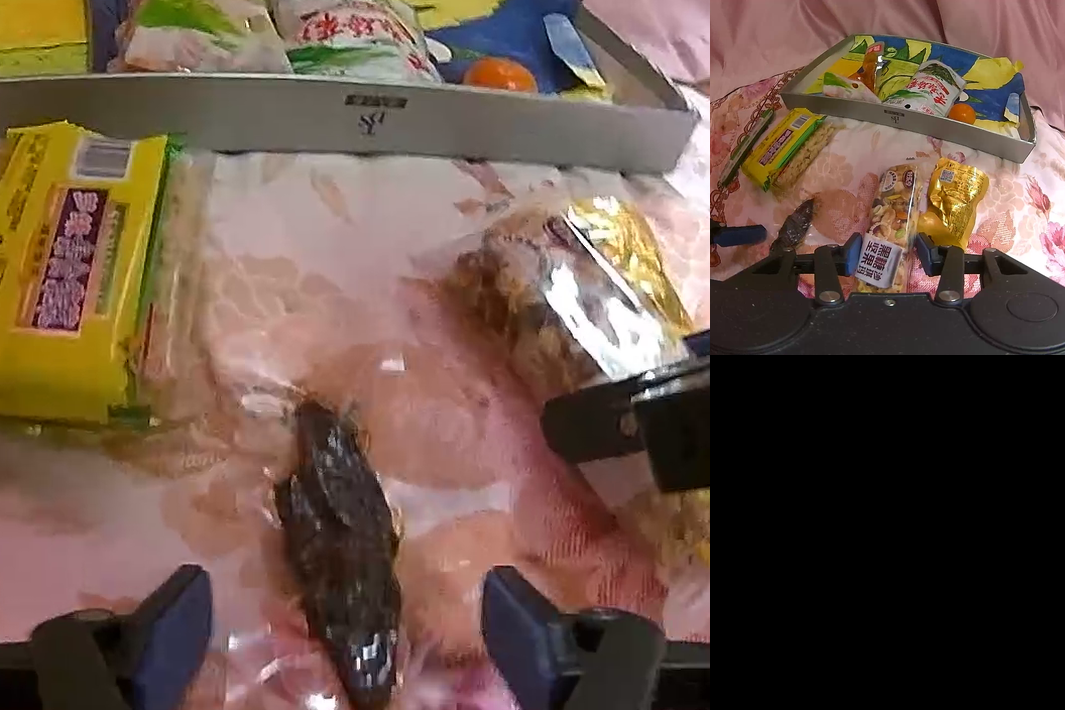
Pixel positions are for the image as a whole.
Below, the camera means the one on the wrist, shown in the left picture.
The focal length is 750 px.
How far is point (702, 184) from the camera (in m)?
0.354
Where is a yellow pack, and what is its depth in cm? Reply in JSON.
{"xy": [51, 291], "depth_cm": 17.0}
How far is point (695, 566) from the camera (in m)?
0.198
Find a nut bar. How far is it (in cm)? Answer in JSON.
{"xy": [585, 326], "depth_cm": 20.6}
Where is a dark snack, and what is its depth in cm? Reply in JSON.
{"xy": [343, 558], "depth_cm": 16.4}
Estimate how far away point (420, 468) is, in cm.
19.9
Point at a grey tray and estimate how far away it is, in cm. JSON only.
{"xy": [283, 120], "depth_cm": 26.1}
